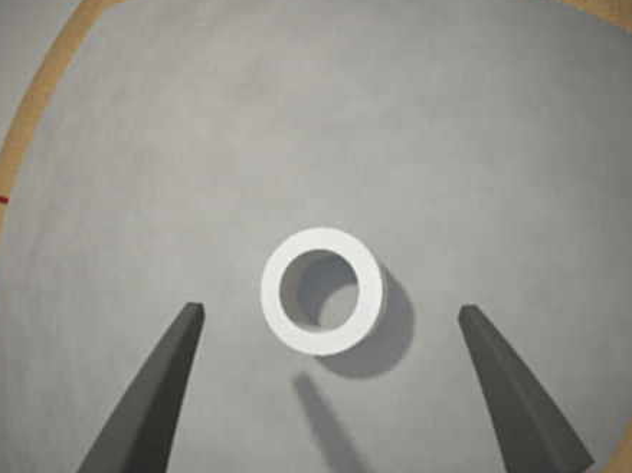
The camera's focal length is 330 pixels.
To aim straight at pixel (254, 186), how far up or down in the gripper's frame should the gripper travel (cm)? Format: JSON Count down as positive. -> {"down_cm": -2.1}
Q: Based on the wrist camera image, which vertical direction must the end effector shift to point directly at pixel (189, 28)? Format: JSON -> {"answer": "up"}
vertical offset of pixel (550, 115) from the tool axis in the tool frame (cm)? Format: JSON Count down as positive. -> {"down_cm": -7.2}
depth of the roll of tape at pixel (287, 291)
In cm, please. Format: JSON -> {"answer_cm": 13.6}
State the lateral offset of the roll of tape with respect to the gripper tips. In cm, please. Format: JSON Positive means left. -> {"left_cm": 1.8}
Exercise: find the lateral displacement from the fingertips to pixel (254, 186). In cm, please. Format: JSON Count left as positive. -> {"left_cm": 3.7}
